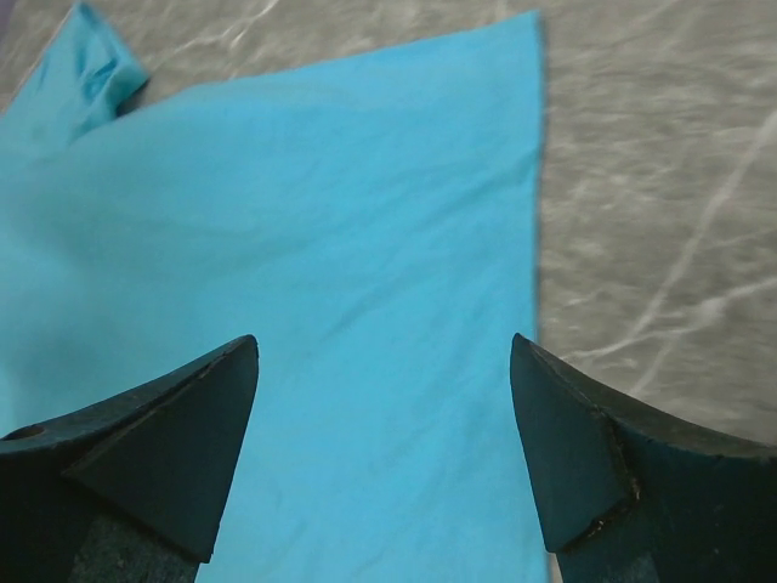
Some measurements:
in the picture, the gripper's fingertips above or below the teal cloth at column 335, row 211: below
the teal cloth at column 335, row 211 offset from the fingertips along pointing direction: 200 millimetres
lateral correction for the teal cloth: left
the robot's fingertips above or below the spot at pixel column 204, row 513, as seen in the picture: above
